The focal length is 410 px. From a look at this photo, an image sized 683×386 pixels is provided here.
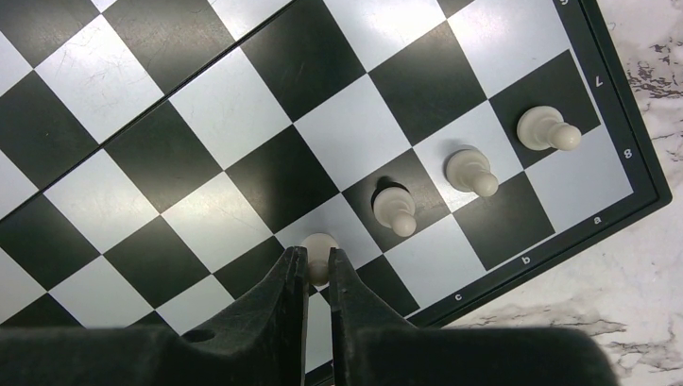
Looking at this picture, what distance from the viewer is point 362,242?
0.538 ft

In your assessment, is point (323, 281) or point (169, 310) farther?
point (169, 310)

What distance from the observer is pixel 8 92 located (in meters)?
0.140

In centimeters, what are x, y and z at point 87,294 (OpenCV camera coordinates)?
(-10.7, 4.3, 16.7)

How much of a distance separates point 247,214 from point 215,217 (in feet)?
0.040

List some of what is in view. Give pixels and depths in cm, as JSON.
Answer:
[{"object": "board", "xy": [214, 118], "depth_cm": 14.6}, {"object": "pale pawn", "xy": [316, 248], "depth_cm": 15.8}]

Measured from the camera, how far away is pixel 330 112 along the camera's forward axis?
0.147 metres

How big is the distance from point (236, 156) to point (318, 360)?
0.098 metres

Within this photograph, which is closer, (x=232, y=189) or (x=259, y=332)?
(x=259, y=332)

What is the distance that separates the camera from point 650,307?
199 mm

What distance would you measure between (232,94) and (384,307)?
93 mm

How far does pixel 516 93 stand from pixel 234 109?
100mm

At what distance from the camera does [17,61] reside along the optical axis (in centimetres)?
13.7

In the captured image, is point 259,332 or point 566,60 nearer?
point 259,332

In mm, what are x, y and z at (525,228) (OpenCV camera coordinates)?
(74, 14, 165)

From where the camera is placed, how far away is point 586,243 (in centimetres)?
16.8

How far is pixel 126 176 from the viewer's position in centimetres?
15.2

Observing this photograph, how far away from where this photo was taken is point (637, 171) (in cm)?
15.9
